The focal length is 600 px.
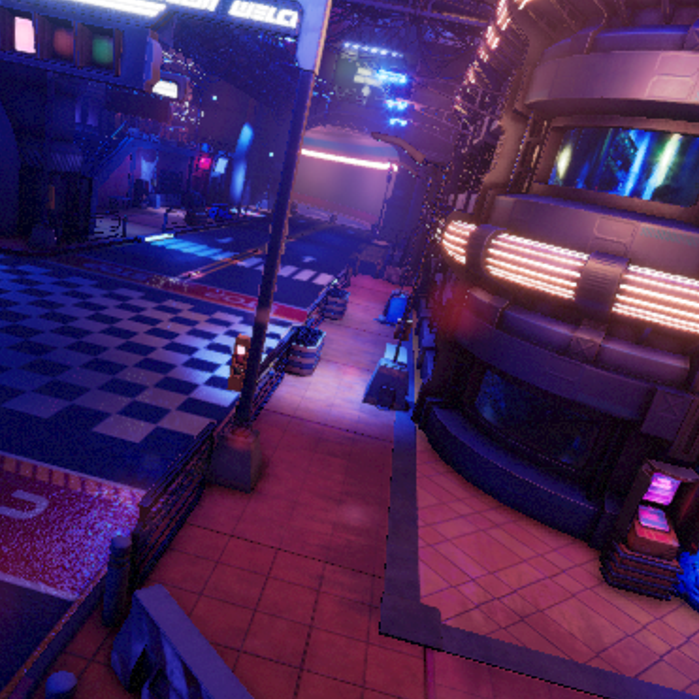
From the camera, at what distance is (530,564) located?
31.6 feet

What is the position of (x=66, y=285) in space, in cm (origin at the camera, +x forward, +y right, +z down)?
(2008, -966, -211)

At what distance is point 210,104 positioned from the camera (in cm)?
6936

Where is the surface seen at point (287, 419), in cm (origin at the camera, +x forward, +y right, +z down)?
(1298, -139, 157)

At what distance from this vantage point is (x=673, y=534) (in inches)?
377

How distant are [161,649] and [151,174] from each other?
47263 mm

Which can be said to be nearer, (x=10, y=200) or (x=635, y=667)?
(x=635, y=667)

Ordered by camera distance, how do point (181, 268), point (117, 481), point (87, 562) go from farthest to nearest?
1. point (181, 268)
2. point (117, 481)
3. point (87, 562)

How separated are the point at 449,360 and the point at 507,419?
234cm

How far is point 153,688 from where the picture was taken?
17.0ft

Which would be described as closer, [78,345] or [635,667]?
[635,667]

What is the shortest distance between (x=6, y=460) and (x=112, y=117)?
1925 inches

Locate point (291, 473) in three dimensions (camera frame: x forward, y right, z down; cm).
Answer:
(1062, -107, 227)

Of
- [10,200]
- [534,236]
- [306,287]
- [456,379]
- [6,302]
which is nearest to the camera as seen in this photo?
[534,236]

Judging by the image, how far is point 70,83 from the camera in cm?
2595

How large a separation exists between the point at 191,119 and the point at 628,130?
6466 centimetres

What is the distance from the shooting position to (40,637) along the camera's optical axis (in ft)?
19.8

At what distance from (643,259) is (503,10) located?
6573 mm

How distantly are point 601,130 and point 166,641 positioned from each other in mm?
10553

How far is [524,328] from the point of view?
11.6 meters

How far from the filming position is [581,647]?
7926mm

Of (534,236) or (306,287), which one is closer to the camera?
(534,236)

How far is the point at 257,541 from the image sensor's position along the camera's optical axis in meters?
8.39
